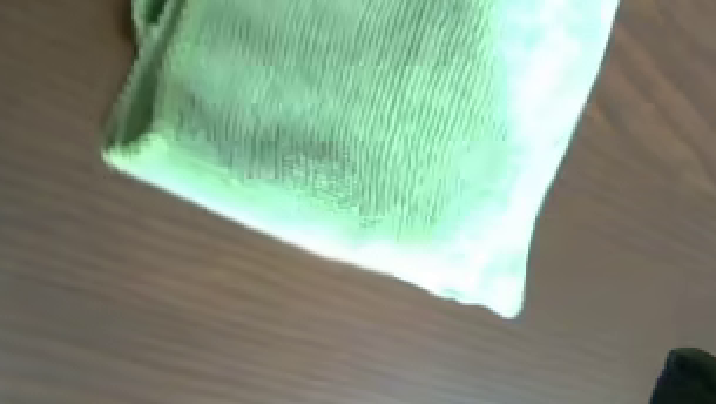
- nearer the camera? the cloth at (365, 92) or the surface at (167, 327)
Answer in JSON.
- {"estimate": "cloth at (365, 92)"}
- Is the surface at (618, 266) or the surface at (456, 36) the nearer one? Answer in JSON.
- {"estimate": "surface at (456, 36)"}
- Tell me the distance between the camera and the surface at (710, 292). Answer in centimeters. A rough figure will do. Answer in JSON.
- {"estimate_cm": 40}
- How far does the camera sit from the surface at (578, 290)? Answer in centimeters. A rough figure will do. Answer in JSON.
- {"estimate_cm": 33}
